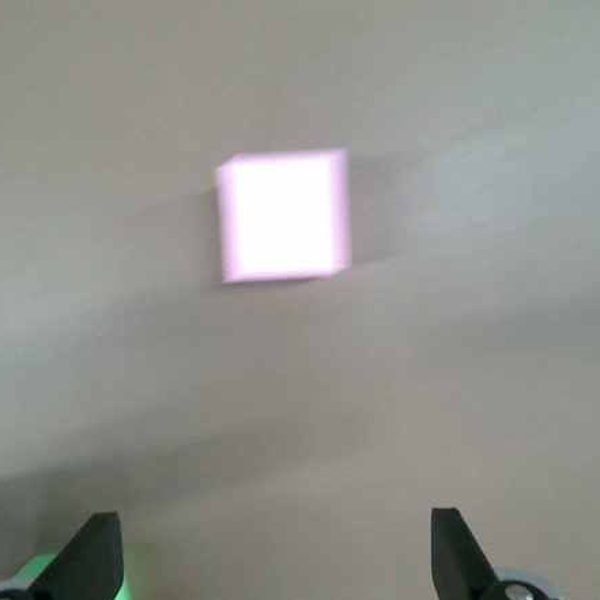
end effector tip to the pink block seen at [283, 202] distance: 16.9 centimetres
